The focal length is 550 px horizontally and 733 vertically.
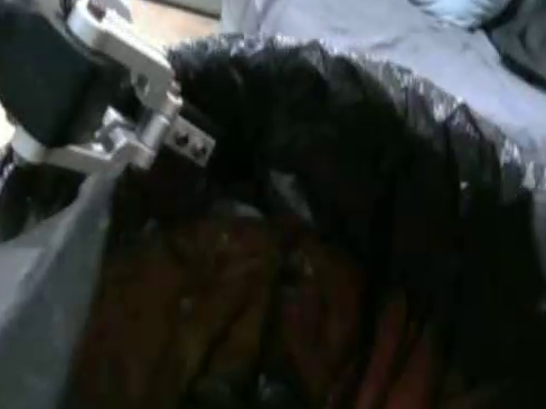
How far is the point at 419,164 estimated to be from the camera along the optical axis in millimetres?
203

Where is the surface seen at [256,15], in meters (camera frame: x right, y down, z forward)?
(-0.024, -0.219, 0.848)

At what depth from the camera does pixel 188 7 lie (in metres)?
1.892

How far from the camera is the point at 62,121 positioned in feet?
0.573

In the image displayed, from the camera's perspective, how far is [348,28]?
2.634ft

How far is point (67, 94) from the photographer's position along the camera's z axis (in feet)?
0.564

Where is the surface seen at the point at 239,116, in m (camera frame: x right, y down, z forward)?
(-0.013, -0.026, 0.216)

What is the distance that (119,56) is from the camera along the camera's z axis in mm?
181

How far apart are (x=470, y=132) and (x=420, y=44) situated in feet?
2.371

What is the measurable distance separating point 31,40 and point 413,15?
1.009 metres

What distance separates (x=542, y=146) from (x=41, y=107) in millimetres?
658

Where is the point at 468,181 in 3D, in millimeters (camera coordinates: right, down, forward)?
(70, -6, 195)

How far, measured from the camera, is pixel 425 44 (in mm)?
888

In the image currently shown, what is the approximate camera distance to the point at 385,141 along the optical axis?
0.670ft

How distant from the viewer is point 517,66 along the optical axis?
93.7 centimetres
